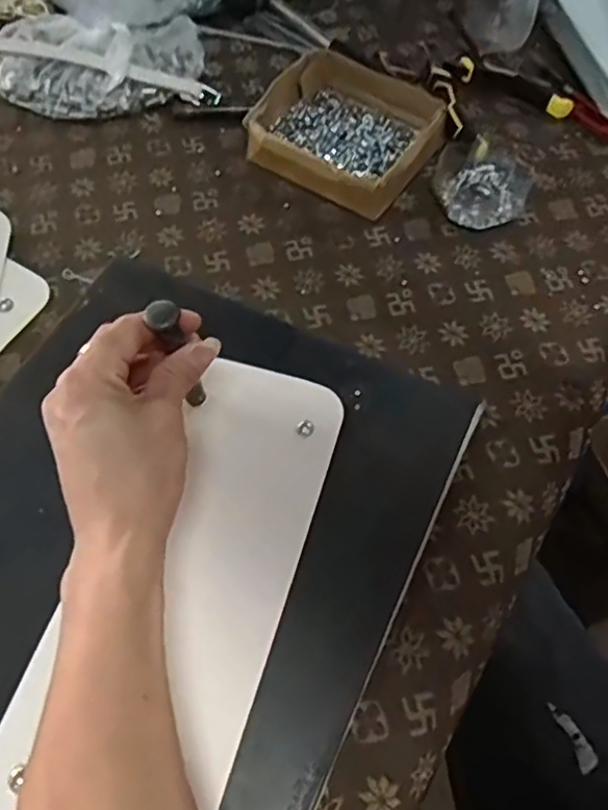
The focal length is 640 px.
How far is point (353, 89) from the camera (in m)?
0.529
